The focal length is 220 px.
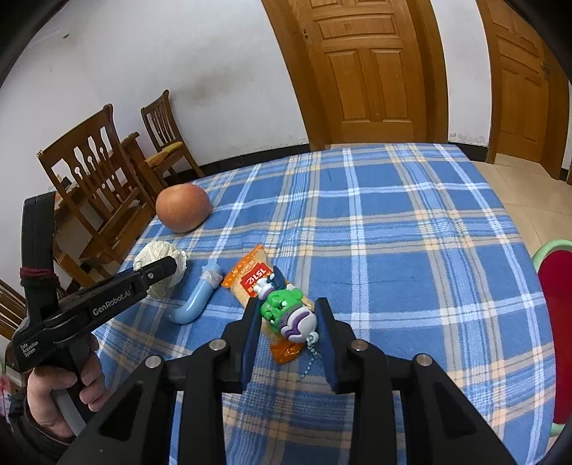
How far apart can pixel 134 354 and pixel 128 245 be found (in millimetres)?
823

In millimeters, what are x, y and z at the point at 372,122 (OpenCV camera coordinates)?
(627, -916, 1323)

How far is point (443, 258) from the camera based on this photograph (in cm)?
14.8

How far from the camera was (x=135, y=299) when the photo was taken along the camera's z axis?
4.68 inches

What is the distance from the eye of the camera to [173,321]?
0.602 feet

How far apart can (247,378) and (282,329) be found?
1.56 inches

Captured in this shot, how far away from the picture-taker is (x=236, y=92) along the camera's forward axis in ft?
3.944

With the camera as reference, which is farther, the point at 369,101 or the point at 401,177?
the point at 369,101

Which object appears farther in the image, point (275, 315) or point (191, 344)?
point (191, 344)

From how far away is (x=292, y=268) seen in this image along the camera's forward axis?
0.191 meters

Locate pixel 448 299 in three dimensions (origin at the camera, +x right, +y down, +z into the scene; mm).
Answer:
(119, 37, 126)

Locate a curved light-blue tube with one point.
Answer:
(197, 304)

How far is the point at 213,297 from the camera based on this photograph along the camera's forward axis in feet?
0.643

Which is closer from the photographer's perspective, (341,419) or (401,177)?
(341,419)

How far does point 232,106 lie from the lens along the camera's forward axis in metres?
1.295

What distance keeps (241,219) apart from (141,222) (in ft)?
2.836

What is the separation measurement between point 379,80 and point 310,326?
1.636m

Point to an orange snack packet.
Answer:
(248,281)

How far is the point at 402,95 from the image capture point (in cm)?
108.2
